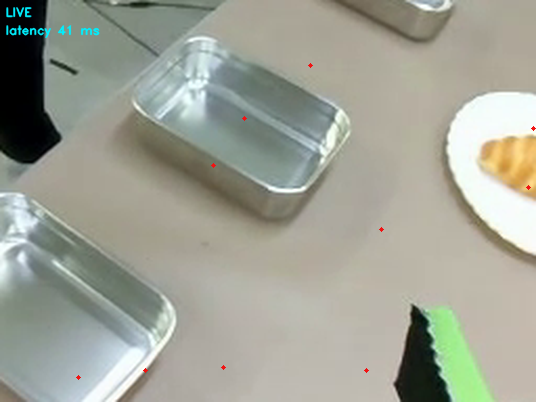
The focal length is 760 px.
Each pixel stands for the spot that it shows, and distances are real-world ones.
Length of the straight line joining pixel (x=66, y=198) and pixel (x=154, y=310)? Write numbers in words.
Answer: sixteen centimetres
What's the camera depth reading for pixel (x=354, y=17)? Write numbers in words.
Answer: eighty-eight centimetres
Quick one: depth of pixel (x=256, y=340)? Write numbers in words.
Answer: sixty-one centimetres
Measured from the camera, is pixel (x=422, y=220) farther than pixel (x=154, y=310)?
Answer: yes
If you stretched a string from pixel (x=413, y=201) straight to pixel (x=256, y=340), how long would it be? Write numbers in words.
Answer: twenty-two centimetres
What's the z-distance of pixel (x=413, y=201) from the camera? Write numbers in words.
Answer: seventy-three centimetres
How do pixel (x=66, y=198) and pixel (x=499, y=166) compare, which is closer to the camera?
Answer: pixel (x=66, y=198)
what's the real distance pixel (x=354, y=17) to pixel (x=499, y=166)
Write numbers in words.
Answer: twenty-six centimetres
